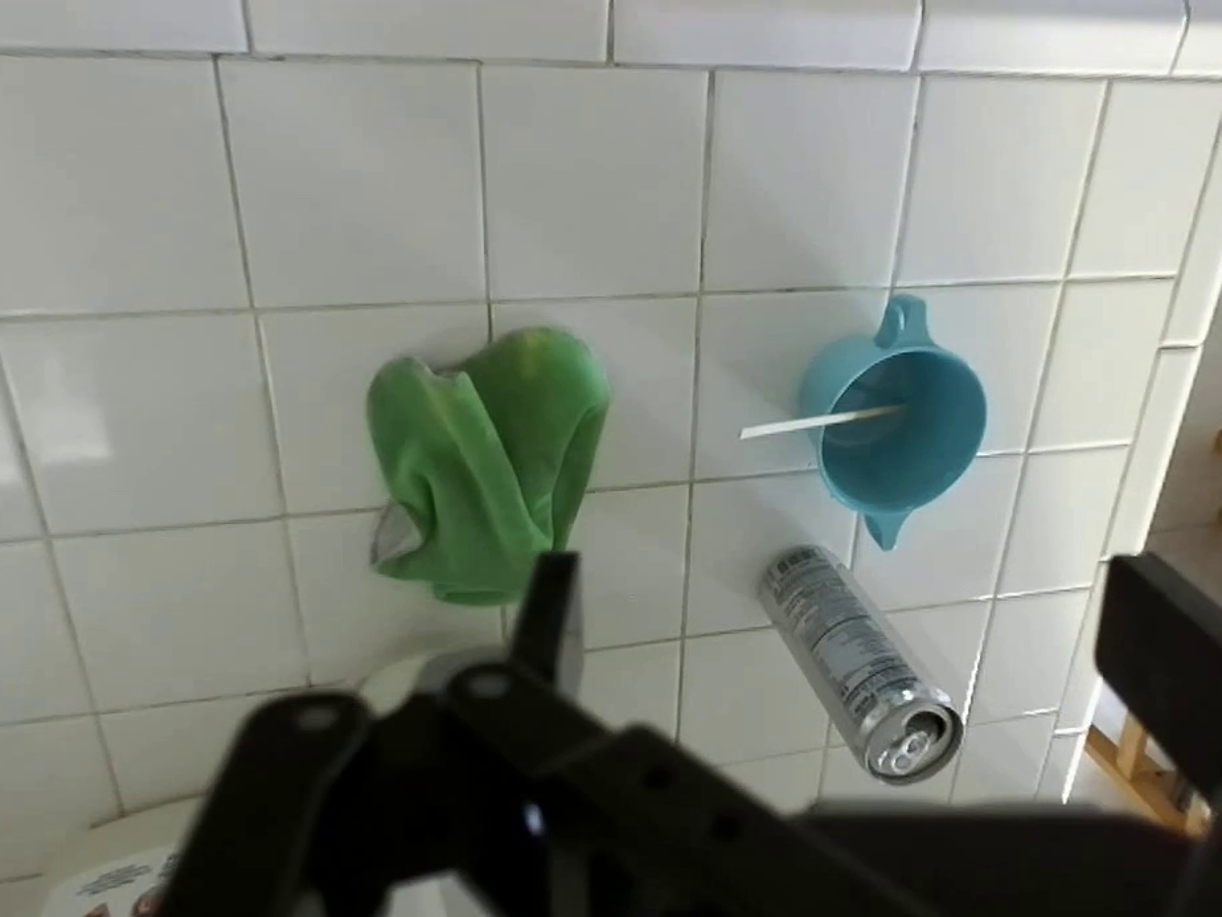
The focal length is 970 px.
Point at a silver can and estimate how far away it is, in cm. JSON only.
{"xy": [861, 662], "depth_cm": 50.5}
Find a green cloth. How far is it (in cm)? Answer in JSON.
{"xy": [487, 478], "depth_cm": 49.3}
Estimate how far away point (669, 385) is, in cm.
53.4
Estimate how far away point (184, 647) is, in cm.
53.0
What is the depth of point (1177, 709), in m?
0.137
